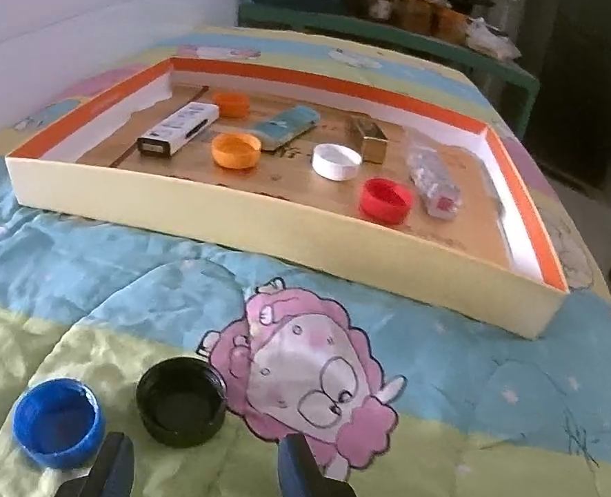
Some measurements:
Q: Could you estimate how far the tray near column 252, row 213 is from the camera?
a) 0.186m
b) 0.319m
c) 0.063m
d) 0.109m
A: a
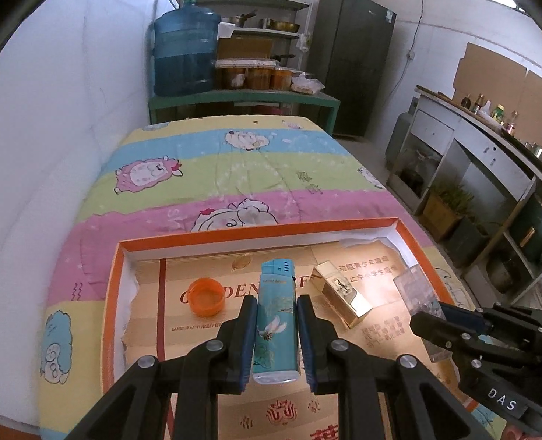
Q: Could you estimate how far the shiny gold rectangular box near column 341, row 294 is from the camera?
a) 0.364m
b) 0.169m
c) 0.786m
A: b
